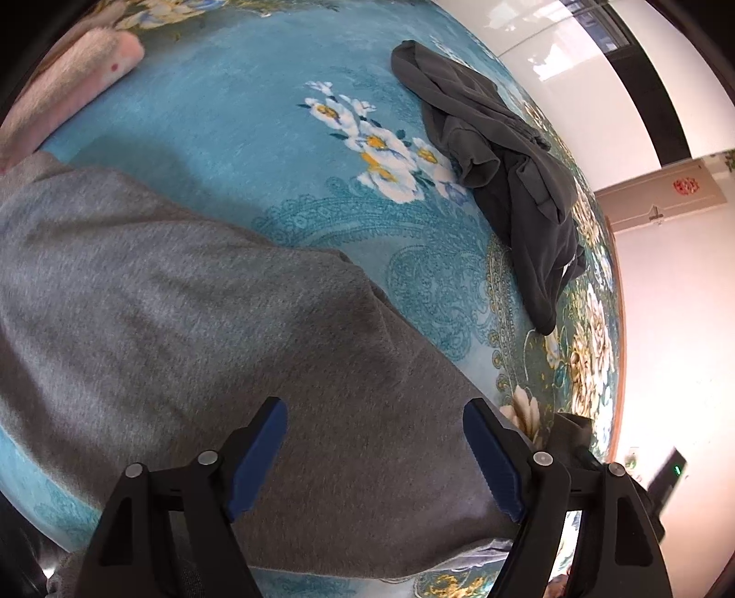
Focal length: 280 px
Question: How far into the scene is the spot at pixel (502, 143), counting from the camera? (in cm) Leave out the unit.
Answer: 26.2

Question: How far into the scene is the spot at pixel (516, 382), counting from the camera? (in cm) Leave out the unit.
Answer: 31.2

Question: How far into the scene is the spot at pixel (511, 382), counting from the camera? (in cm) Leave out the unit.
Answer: 30.6

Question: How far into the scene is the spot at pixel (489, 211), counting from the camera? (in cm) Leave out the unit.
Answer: 30.8

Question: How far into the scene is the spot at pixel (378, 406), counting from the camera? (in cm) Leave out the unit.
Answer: 19.1

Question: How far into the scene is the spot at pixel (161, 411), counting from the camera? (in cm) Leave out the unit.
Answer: 11.9

